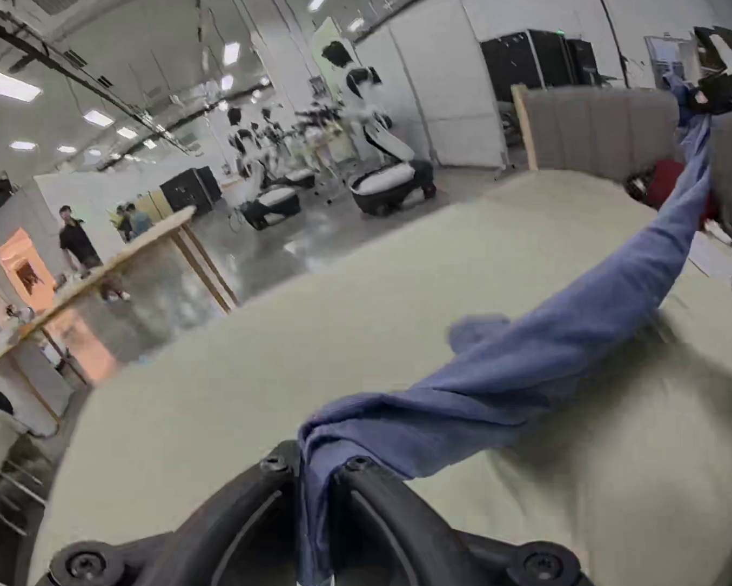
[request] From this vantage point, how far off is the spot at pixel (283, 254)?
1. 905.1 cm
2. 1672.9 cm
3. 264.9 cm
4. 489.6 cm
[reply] 3
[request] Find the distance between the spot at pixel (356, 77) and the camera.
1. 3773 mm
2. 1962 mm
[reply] 2
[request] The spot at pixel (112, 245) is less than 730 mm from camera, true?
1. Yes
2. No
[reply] 2
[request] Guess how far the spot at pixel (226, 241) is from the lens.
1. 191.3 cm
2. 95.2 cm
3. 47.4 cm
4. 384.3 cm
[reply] 4
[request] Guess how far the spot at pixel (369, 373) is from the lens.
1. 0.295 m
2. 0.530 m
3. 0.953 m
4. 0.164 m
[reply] 2
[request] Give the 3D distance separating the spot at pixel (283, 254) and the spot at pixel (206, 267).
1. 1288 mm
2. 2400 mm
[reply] 1
